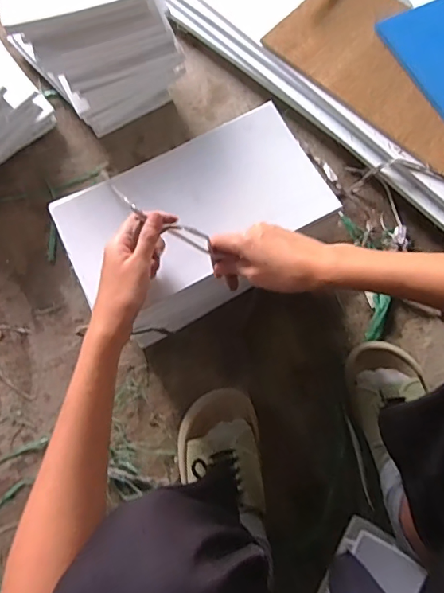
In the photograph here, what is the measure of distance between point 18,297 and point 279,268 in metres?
0.47

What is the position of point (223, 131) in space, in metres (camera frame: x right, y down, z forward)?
(0.001, -0.192, 0.509)

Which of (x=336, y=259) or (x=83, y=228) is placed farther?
(x=83, y=228)

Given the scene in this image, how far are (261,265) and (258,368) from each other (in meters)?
0.29

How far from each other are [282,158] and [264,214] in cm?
6.8

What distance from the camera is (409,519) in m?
0.54

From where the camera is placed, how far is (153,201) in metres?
0.49

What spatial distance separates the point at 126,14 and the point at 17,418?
547mm

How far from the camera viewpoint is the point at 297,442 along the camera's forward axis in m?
0.67

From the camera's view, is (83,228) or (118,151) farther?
(118,151)

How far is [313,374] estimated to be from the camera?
0.67 m

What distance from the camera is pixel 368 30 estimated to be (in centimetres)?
70.2

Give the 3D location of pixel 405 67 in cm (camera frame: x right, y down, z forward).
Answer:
(29.5, -36.7, 68.1)

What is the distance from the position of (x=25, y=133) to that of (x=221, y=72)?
0.36 metres

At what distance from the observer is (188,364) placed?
0.68 m

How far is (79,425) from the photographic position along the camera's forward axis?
373 mm

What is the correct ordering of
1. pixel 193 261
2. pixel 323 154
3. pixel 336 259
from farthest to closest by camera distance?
pixel 323 154 > pixel 193 261 > pixel 336 259

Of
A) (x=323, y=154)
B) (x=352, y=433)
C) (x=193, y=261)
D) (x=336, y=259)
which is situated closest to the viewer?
(x=336, y=259)

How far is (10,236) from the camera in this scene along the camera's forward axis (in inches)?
28.57

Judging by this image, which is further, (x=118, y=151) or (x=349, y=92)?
(x=118, y=151)

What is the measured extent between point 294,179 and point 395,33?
0.41 m

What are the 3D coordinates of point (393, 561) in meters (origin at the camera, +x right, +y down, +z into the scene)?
(0.182, 0.271, 0.558)

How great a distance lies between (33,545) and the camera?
13.50 inches
